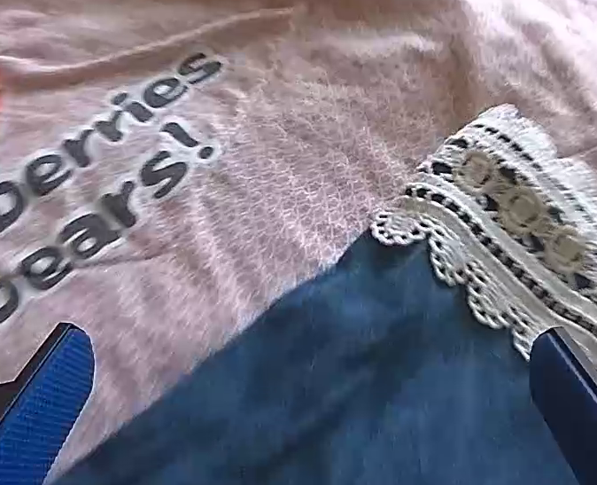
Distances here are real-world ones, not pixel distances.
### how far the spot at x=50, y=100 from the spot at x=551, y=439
21.3 centimetres.

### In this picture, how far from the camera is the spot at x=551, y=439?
13.4 centimetres.

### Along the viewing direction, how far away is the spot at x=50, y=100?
19.8 centimetres.

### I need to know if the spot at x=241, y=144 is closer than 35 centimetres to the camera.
Yes.

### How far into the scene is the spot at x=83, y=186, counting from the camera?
18.0 centimetres.

